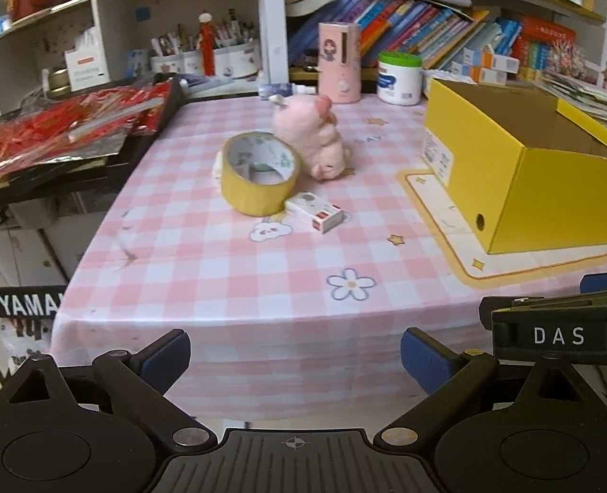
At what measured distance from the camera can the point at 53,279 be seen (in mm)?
1076

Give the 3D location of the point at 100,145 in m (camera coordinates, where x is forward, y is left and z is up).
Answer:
(0.434, 0.287, 0.143)

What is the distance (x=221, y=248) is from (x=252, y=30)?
770 mm

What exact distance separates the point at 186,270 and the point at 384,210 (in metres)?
0.218

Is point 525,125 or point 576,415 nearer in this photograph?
point 576,415

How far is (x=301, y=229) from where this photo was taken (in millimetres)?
361

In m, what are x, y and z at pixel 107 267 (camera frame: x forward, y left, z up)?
(0.320, 0.196, -0.022)

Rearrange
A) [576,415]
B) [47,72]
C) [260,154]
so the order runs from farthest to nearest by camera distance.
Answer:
[47,72]
[260,154]
[576,415]

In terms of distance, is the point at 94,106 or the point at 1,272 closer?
the point at 94,106

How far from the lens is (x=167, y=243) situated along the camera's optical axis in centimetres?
34.8

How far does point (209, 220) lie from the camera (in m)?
0.377

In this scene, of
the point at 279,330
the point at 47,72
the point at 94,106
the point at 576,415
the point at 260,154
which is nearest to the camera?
the point at 576,415

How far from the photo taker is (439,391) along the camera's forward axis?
76mm

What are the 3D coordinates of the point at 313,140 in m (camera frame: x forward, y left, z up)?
(0.386, -0.011, 0.118)

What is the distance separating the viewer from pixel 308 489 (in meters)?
0.047

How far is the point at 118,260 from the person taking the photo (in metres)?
0.329

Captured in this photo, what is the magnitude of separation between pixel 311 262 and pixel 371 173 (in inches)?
7.37

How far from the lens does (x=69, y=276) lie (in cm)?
111.5

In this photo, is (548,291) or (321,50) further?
(321,50)

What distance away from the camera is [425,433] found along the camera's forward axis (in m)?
0.061

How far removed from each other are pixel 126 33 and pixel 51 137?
0.474 m

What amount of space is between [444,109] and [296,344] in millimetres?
325

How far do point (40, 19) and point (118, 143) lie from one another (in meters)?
0.642
